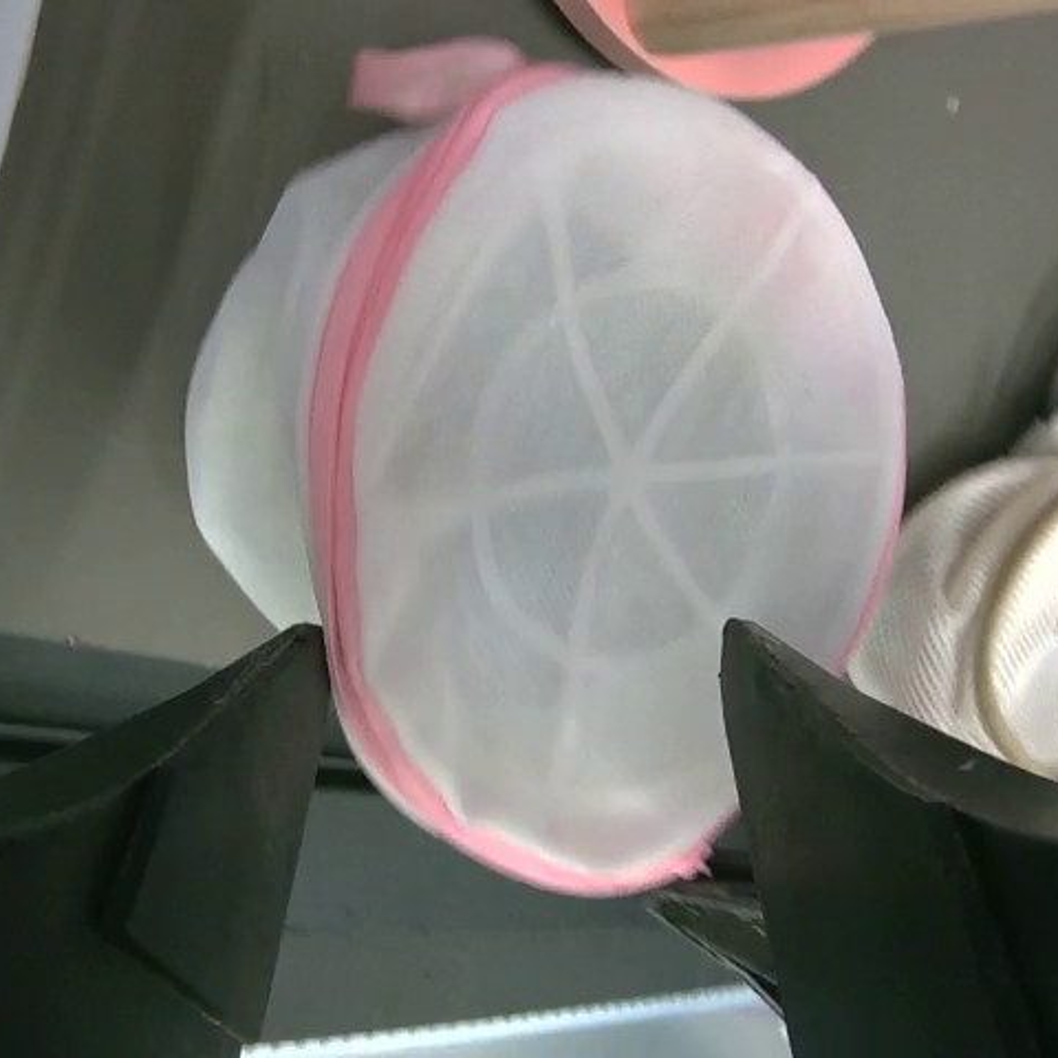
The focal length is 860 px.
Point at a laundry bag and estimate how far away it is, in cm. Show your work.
Pixel: (552, 358)
Endpoints: (346, 737), (768, 137)
Span in pixels = √((768 − 346)² + (737 − 137)²) = 734 px
True span ≈ 14.8 cm
Depth = focal length × true span / span in pixels = 860 × 14.8 / 734 = 17.3 cm
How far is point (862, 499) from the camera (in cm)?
20.4
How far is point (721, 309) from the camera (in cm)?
18.6
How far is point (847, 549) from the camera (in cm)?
20.5
